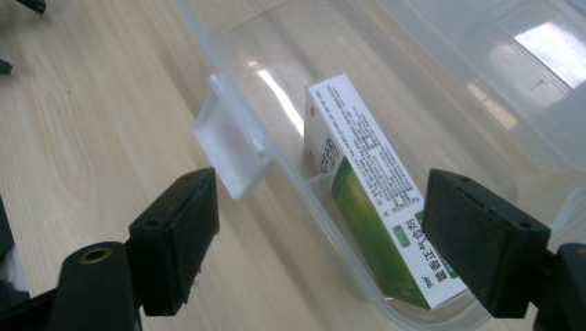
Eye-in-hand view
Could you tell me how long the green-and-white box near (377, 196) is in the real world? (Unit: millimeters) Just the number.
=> 135
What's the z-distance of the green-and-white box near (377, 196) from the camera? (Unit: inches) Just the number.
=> 6.3
